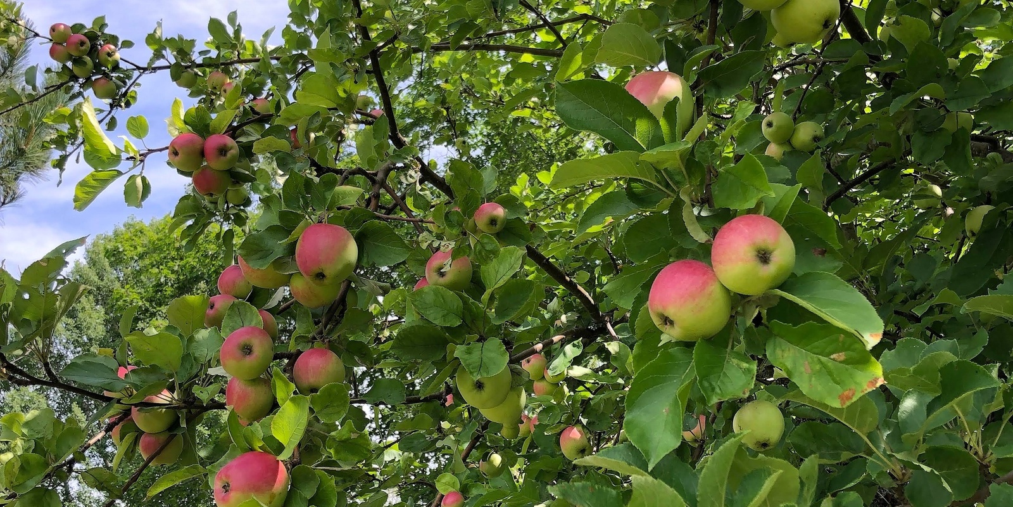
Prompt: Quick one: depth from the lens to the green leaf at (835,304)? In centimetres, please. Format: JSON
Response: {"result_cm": 48.2}

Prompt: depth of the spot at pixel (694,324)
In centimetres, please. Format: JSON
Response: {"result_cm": 53.6}

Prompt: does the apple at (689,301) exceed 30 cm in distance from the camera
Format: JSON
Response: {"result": true}

